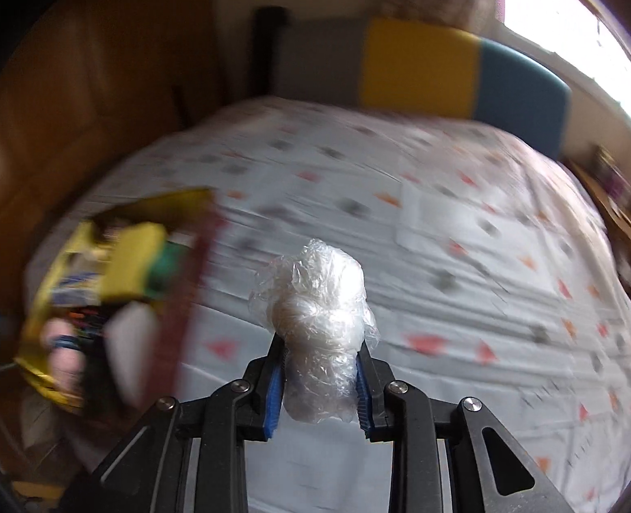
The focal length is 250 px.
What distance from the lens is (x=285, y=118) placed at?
551 mm

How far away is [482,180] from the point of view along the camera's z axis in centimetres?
37.3

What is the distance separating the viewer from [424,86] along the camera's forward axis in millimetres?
616

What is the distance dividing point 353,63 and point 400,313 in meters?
0.847

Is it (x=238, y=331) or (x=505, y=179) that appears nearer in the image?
(x=238, y=331)

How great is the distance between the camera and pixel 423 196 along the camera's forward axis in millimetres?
340

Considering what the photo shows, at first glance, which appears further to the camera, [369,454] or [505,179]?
[505,179]

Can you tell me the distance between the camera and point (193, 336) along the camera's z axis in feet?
0.664

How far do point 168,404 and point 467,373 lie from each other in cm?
22.4

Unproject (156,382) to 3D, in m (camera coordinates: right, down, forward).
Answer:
(-0.118, 0.090, 0.140)

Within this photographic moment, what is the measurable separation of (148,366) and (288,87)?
3.271 ft

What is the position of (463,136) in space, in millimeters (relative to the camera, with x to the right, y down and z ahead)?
(371, -311, 499)

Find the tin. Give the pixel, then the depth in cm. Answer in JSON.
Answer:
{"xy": [189, 315], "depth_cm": 20.7}

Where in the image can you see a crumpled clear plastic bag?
(319, 291)

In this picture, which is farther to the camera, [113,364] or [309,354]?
[113,364]

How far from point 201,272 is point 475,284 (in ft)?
0.968

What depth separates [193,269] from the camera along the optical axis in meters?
0.218

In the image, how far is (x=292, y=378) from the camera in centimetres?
9.1

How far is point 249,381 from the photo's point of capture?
7.7cm
